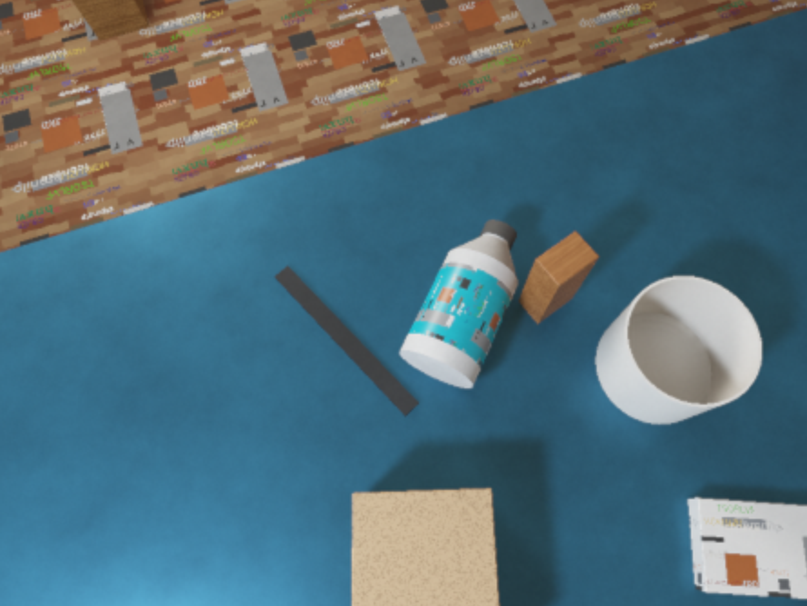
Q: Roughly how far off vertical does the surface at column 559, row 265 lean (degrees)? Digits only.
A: 89
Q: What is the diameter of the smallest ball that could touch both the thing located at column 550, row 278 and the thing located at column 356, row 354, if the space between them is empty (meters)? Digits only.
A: 0.127
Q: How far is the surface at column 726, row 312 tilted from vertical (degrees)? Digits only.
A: 0
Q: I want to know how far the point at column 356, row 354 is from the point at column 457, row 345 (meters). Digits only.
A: 0.105
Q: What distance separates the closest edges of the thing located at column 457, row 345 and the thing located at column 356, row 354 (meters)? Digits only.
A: 0.018
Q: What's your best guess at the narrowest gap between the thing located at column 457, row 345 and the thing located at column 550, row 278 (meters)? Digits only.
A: 0.006
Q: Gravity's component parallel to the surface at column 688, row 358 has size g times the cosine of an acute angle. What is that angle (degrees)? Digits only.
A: 90
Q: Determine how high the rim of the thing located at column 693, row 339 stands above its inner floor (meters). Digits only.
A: 0.081
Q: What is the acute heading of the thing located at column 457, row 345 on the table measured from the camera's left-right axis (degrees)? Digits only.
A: 64
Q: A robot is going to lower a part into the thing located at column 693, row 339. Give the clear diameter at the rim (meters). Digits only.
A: 0.097
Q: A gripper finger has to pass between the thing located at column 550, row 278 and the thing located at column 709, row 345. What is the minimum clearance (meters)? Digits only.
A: 0.041
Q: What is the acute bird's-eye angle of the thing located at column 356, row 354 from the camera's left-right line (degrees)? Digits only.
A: 47
